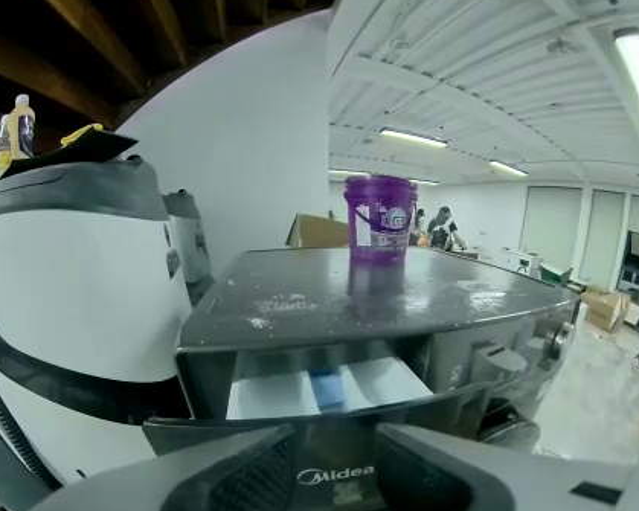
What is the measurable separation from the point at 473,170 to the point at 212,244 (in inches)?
234.12

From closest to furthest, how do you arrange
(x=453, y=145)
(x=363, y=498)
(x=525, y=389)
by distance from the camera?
(x=363, y=498) → (x=525, y=389) → (x=453, y=145)

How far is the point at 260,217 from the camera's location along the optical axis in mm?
1557

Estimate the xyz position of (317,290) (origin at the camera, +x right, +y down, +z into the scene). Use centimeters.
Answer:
(-0.2, 4.4, 28.8)

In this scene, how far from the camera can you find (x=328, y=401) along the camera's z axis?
0.555ft

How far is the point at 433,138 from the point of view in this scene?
11.799 feet

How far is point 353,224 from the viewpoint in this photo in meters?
0.55

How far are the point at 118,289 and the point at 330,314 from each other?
332mm

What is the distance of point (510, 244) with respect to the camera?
4477 mm

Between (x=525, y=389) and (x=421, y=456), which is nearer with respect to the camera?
(x=421, y=456)

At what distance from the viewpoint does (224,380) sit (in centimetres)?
16.0

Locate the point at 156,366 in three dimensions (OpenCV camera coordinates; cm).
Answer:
(-29.6, 18.2, 33.0)

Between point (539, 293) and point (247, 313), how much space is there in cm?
43.0

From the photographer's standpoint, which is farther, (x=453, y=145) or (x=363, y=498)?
(x=453, y=145)

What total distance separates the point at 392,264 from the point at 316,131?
1.49 meters

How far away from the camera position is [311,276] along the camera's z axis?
36.5 cm

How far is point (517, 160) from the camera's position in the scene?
3820 mm

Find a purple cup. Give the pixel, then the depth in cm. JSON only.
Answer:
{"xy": [380, 218], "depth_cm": 49.5}
